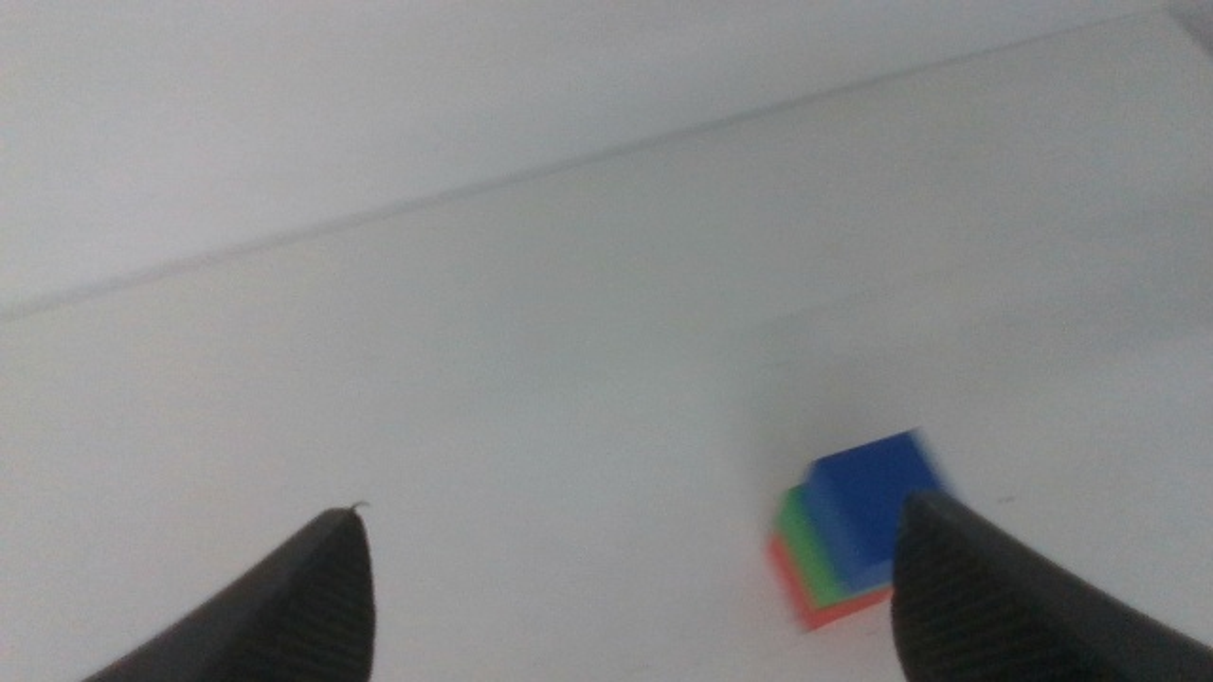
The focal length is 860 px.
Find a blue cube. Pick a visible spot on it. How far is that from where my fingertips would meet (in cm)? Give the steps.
Where the fingertips would meet: at (642, 552), depth ≈ 11.9 cm
Blue cube: at (861, 482), depth ≈ 41.6 cm
Forward = object depth − fingertip depth = 41.6 − 11.9 = 29.7 cm
Right of the fingertips ≈ 11.5 cm
Down from the fingertips ≈ 3.7 cm
Straight-line distance = √(forward² + right² + down²) = √(29.7² + 11.5² + 3.7²) = 32.1 cm
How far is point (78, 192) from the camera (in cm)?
54.9
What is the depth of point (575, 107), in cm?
61.2
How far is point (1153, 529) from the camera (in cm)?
49.7
